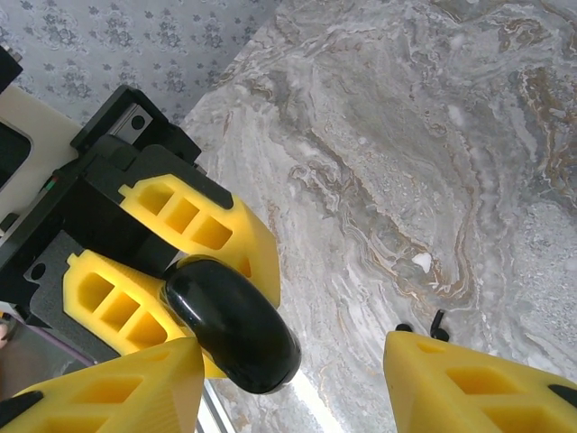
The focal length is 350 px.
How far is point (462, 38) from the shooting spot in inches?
17.51

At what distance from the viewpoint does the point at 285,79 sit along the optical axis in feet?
1.916

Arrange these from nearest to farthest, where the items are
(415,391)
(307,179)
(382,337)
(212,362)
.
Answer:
1. (415,391)
2. (212,362)
3. (382,337)
4. (307,179)

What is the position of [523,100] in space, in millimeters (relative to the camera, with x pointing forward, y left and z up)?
(380, -255, 127)

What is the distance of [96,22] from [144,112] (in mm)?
562

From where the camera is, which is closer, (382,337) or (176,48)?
(382,337)

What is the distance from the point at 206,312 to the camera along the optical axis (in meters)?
0.096

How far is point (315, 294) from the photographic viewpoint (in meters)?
0.422

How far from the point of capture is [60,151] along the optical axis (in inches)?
5.26

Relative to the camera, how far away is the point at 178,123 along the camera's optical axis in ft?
2.475

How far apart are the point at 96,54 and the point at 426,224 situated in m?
0.593

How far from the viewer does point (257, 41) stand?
662 millimetres

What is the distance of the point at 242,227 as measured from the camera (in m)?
0.117

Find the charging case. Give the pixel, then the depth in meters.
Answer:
(233,326), 0.096 meters

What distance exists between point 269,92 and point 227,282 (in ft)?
1.781

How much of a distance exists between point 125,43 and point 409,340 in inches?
27.43

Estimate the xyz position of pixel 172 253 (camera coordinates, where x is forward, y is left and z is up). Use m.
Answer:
(0.164, 0.055, -0.017)

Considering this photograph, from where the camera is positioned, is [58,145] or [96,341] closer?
[96,341]
